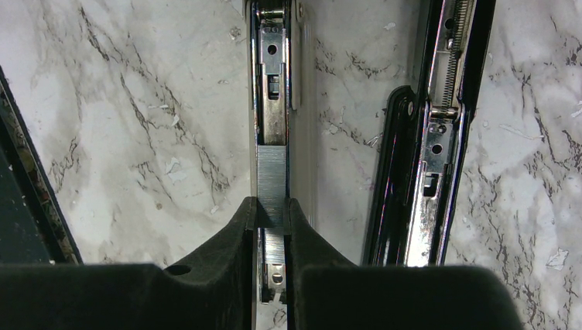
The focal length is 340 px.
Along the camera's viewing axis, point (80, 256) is 0.221 m out.
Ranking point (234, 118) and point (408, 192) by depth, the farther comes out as point (234, 118).
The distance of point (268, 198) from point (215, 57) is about 0.080 m.
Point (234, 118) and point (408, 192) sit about 0.095 m from each other.
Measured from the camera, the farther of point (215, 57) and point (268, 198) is point (215, 57).
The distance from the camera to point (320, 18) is 0.159 m.
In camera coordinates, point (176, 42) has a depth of 0.174 m.
